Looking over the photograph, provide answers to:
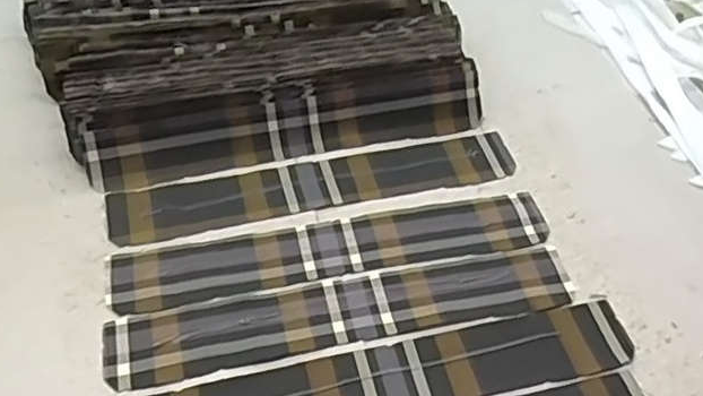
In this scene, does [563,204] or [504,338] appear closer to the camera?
[504,338]

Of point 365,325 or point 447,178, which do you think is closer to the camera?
point 365,325

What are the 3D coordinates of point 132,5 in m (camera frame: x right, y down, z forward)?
(-0.154, -0.136, 0.473)

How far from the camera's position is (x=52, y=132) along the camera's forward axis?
0.434 metres

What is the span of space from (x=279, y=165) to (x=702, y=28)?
36.2 cm

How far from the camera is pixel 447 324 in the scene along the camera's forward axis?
37.0cm

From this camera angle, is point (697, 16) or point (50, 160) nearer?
point (50, 160)

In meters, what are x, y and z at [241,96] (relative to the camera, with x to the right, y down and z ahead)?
(-0.071, -0.065, 0.432)

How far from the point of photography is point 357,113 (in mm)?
455

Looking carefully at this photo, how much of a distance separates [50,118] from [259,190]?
5.91 inches

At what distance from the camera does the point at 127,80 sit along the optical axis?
426 mm

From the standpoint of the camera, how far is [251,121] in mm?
436

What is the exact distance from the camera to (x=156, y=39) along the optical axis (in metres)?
0.447

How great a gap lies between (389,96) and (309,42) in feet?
0.217

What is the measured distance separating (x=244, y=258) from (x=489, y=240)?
149 mm

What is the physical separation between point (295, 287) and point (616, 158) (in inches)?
9.48

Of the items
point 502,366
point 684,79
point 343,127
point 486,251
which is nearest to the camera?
point 502,366

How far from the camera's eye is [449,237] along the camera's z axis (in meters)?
0.408

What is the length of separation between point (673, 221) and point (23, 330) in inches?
15.32

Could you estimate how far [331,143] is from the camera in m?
0.449

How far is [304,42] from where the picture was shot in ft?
1.502

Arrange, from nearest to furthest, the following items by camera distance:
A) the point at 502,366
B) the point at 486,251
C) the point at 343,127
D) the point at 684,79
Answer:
the point at 502,366 < the point at 486,251 < the point at 343,127 < the point at 684,79

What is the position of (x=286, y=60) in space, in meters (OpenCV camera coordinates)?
(-0.044, -0.092, 0.448)
